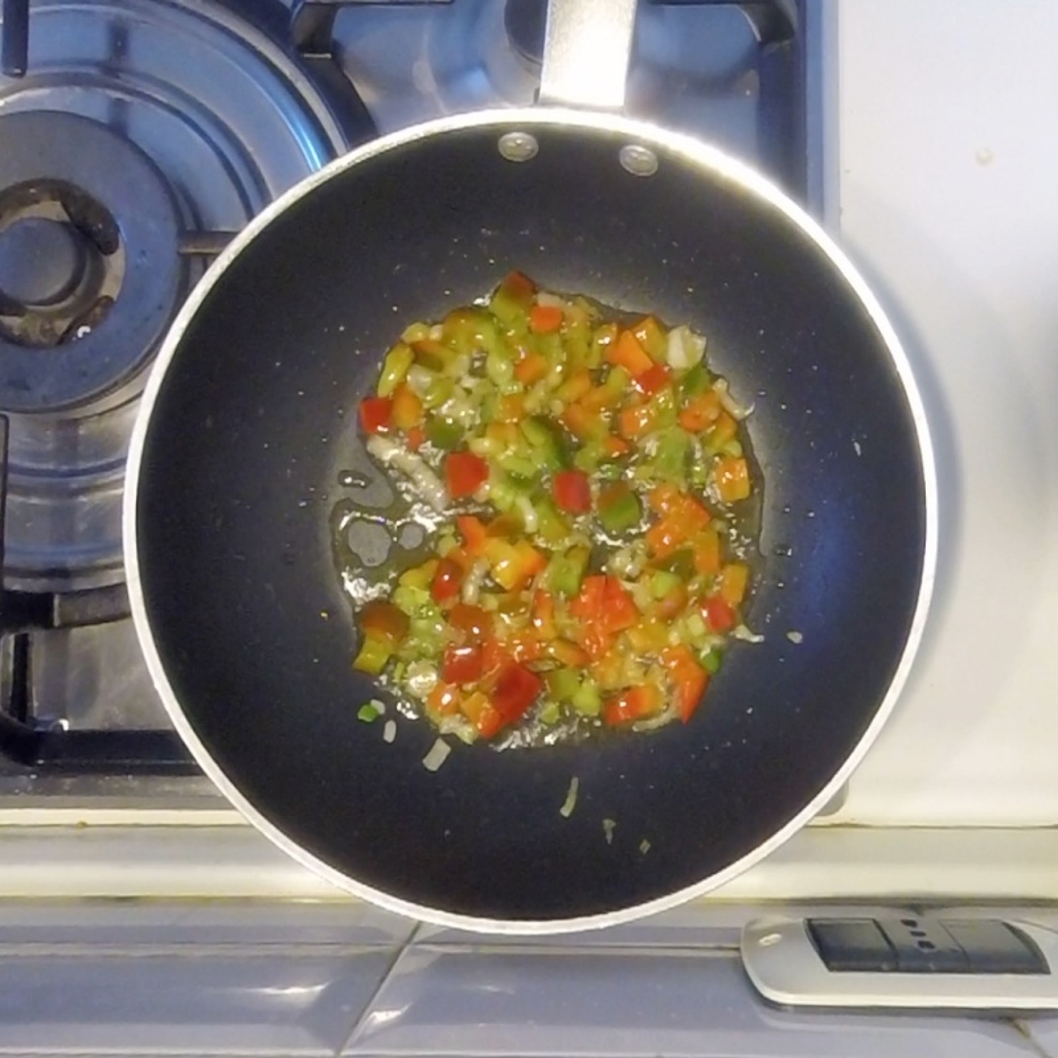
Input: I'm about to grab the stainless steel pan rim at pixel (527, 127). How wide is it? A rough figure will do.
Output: 0.25 m
